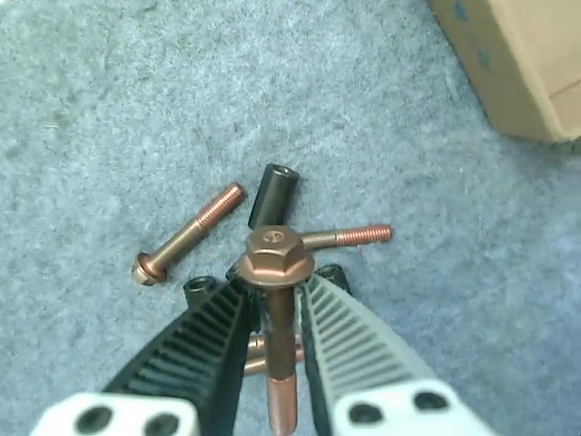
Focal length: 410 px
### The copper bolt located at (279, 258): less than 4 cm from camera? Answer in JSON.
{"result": false}

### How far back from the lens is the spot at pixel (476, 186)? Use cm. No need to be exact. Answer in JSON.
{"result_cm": 21}

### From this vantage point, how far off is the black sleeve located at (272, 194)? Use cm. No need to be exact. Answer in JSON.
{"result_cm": 20}

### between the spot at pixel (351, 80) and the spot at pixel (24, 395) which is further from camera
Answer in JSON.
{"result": "spot at pixel (24, 395)"}

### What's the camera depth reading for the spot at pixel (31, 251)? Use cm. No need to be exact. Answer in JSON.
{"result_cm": 24}

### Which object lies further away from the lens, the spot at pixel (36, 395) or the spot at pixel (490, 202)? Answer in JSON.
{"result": "spot at pixel (36, 395)"}

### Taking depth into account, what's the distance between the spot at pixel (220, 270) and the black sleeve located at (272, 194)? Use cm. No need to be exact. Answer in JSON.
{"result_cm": 6}

